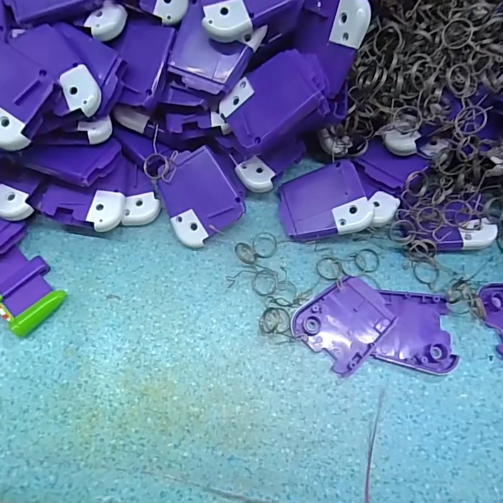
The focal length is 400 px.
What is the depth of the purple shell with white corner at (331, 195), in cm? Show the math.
Opposite edges: (280, 221), (364, 190)
Physical size ≈ 6.5 cm
Size in the image = √((364 - 280)² + (221 - 190)²) = 90 px
Distance = focal length · physical size / size in the image = 400 · 6.5 / 90 = 28.9 cm
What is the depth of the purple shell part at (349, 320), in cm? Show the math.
Opposite edges: (372, 287), (314, 351)
Physical size ≈ 5.9 cm
Size in the image = √((372 - 314)² + (351 - 287)²) = 86 px
Distance = focal length · physical size / size in the image = 400 · 5.9 / 86 = 27.4 cm
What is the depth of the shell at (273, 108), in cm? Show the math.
Opposite edges: (231, 130), (322, 71)
Physical size ≈ 6.9 cm
Size in the image = √((322 - 231)² + (130 - 71)²) = 108 px
Distance = focal length · physical size / size in the image = 400 · 6.9 / 108 = 25.6 cm
